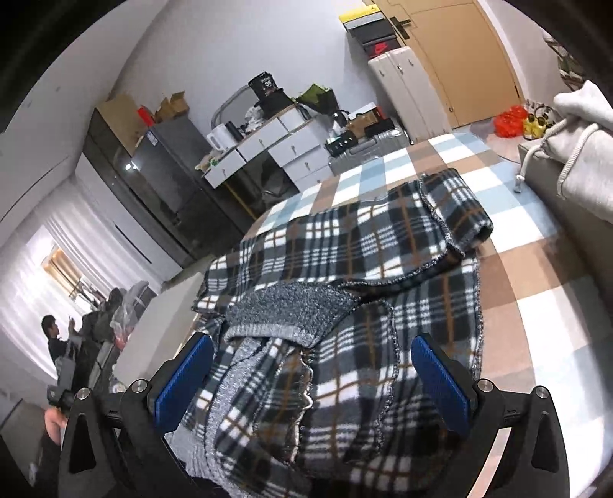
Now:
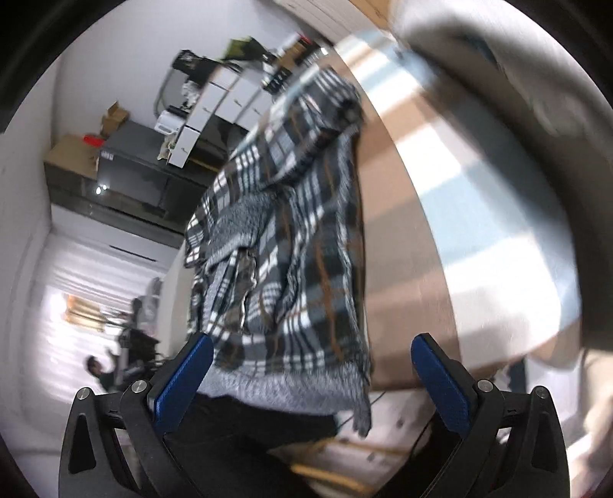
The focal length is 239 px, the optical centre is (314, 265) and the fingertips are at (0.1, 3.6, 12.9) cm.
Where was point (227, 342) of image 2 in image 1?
[246, 449]
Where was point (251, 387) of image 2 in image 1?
out of view
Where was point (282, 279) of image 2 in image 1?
[362, 420]
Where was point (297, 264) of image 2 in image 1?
[388, 410]
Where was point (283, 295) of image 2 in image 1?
[362, 441]
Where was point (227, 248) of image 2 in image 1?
[268, 330]
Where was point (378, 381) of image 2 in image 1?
out of view
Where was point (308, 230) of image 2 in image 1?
[406, 368]
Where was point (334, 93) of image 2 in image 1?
[473, 211]
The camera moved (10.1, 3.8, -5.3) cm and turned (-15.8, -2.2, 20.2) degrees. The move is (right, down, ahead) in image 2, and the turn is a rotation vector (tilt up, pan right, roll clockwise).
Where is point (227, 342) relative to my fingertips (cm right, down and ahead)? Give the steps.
Match in image 1: (246, 449)
Lens distortion: too large to triangulate
Estimated depth ≈ 25.9 cm
Right of the camera ≈ -10.2 cm
Down from the camera ≈ 9.1 cm
Offset = (right, down, depth) - fingertips = (-10.2, 9.1, 25.9) - (0.1, 3.6, 12.9) = (-10.3, 5.5, 13.0) cm
Between the fingers? no
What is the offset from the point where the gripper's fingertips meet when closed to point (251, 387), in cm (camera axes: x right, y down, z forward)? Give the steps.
Match in image 1: out of view, so can't triangulate
Estimated depth ≈ 20.0 cm
Right of the camera ≈ -6.0 cm
Down from the camera ≈ 11.6 cm
Offset = (right, down, depth) - fingertips = (-6.0, 11.6, 20.0) - (0.1, 3.6, 12.9) = (-6.1, 8.0, 7.1) cm
Between the fingers? no
